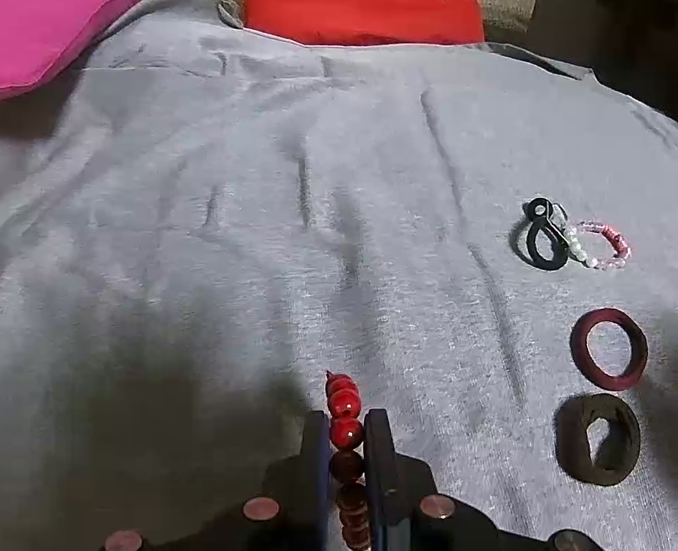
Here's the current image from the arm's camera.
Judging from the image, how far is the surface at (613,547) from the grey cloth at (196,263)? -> 27.0 cm
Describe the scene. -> A black gripper holds a string of red beads above a wrinkled grey cloth. On the right lie a dark red ring, a dark brownish ring, and a black loop next to a pink and white beaded loop. Bright pink and red cushion-like items sit along the far edge.
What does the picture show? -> A gripper holds red beads over a grey cloth with several ring-shaped items lying on the right.
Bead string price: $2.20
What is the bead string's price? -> The bead string's price is $2.20.
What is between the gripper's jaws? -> It is a string of shiny red beads.
